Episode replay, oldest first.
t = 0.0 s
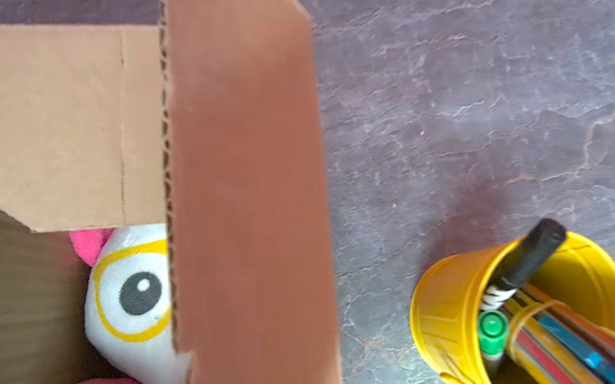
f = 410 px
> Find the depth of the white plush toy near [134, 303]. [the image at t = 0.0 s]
21.8 cm
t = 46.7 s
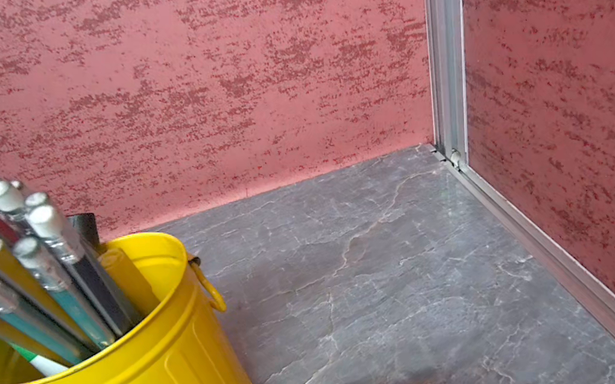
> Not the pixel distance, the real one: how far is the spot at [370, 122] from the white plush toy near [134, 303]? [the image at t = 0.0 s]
20.8 cm
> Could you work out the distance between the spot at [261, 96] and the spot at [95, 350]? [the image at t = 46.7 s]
36.5 cm
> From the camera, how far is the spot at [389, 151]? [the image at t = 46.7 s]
55.6 cm
